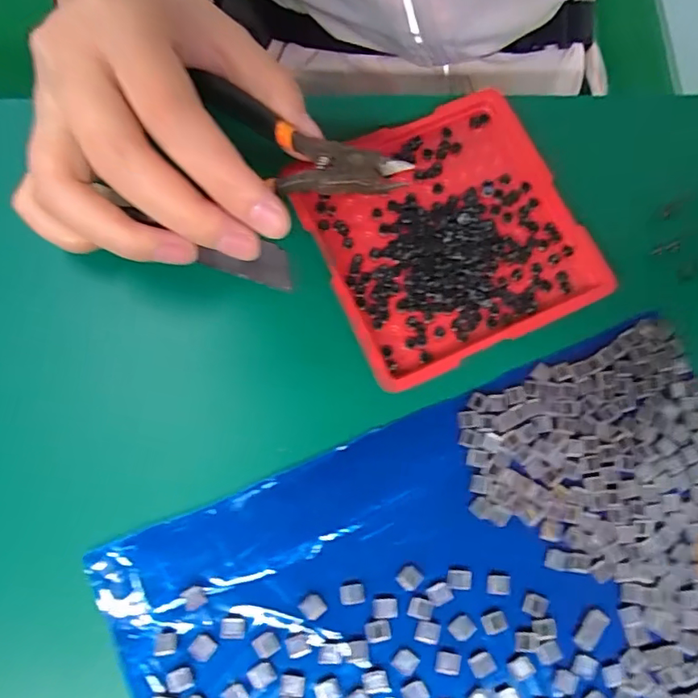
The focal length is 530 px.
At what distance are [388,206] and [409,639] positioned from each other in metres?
0.160

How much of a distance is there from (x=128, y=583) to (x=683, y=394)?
21.0 centimetres

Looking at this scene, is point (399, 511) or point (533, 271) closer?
point (399, 511)

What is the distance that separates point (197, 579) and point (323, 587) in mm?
43

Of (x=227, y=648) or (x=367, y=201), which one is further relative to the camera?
(x=367, y=201)

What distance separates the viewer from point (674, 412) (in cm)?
19.6

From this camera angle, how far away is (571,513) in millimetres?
185

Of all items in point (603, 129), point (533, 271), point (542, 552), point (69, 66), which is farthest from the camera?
point (603, 129)

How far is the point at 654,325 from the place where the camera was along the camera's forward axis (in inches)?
8.10

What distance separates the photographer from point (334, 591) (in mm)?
177

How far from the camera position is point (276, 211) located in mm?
167

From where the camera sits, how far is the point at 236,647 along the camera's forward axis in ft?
0.561

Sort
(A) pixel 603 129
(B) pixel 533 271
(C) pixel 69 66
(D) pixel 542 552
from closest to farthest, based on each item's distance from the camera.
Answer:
(C) pixel 69 66 → (D) pixel 542 552 → (B) pixel 533 271 → (A) pixel 603 129

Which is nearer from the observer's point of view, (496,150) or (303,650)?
(303,650)

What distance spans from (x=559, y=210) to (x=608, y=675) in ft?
0.555

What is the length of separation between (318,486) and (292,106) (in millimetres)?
133

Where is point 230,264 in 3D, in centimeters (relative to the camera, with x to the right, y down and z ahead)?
(-4.5, -3.2, 20.4)

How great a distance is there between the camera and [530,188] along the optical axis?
0.217 m

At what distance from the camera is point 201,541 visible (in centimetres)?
17.9

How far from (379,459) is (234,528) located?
56 mm

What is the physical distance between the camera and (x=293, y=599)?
17.6cm

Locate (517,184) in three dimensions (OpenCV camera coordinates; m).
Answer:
(0.071, -0.069, 0.219)

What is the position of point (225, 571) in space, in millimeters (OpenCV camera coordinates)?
(-42, 76, 178)
